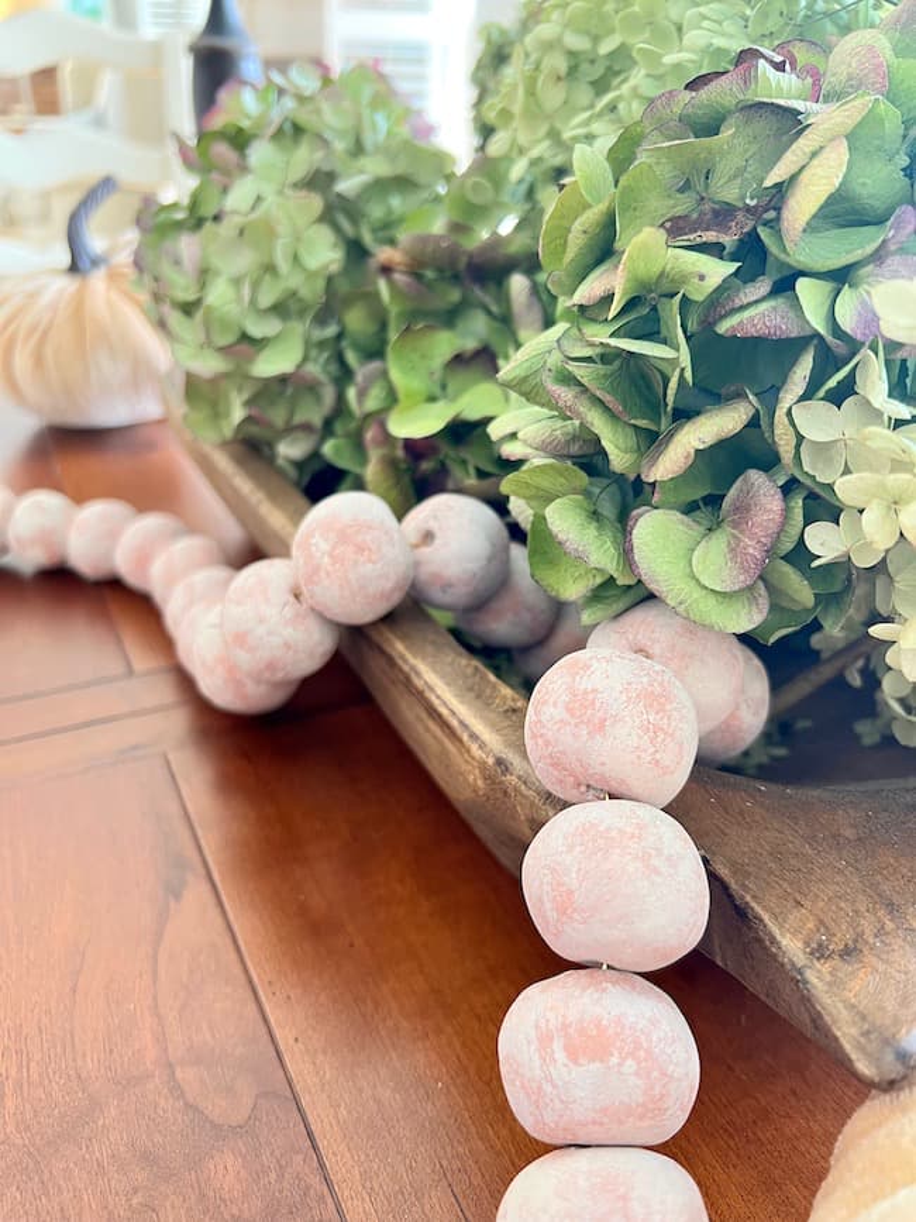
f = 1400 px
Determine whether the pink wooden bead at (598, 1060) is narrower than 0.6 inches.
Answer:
No.
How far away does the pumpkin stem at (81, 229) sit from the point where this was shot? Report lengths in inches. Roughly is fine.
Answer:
22 inches.
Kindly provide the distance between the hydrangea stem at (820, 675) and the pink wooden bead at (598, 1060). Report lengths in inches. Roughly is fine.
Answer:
4 inches.
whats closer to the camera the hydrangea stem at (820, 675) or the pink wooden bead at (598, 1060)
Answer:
The pink wooden bead.
